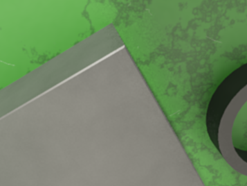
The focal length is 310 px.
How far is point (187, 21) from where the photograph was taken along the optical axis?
22.6 centimetres

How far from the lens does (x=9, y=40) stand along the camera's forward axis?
8.35 inches

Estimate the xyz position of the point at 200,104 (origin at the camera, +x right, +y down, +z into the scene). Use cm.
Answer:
(6.1, 0.9, 25.4)

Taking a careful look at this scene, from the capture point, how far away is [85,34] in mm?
218

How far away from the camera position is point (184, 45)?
233 mm

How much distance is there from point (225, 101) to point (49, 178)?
0.137m

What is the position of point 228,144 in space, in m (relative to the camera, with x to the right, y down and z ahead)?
(0.079, 0.039, 0.244)

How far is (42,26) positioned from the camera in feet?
0.695

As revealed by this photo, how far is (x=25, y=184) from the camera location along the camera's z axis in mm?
186

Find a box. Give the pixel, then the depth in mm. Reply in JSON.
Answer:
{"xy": [62, 152], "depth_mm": 180}

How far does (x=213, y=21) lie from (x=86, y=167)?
0.137 meters

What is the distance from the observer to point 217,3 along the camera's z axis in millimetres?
223

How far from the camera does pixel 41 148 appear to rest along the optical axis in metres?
0.177
